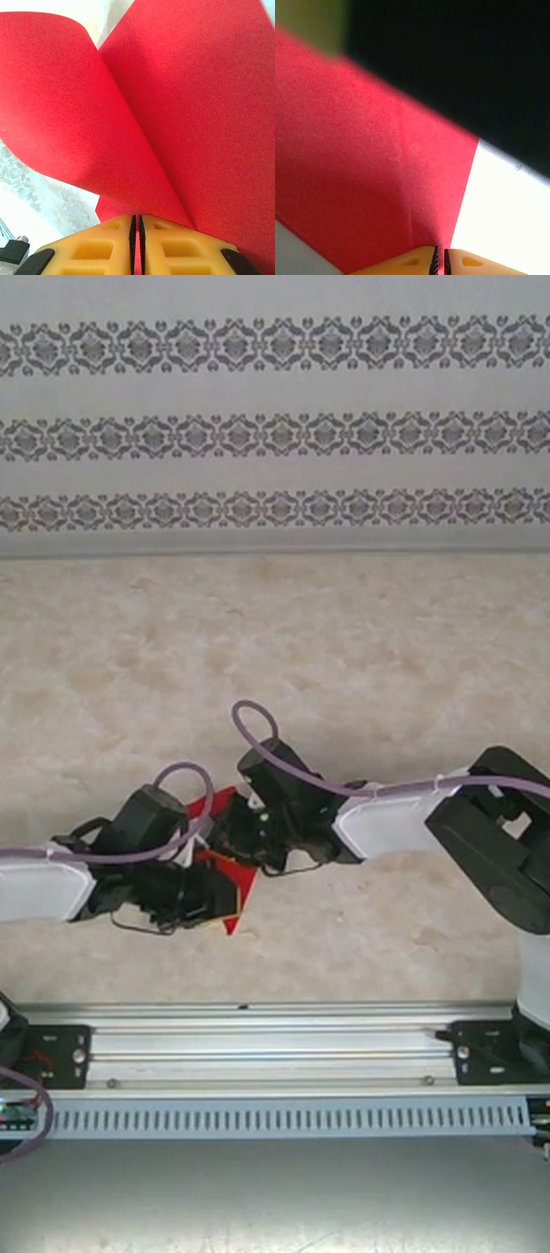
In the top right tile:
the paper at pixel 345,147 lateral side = Left.
